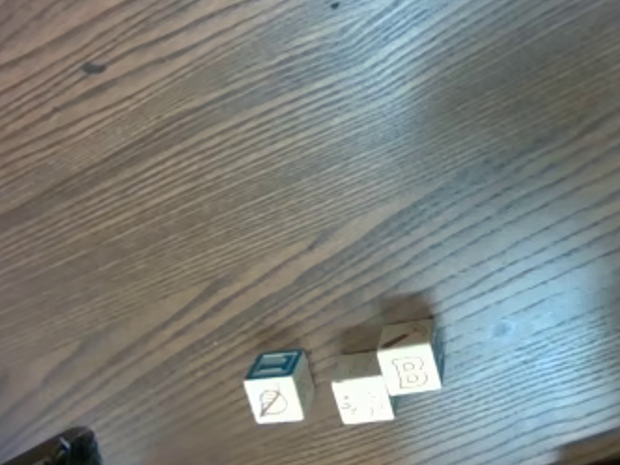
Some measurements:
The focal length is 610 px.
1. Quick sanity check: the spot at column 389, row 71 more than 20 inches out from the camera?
No.
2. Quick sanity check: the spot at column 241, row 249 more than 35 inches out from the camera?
No.
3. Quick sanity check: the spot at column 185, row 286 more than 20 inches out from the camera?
No.
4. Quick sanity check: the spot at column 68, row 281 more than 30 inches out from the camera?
No.
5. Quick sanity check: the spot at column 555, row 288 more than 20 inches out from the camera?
No.
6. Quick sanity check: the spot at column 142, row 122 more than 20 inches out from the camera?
No.
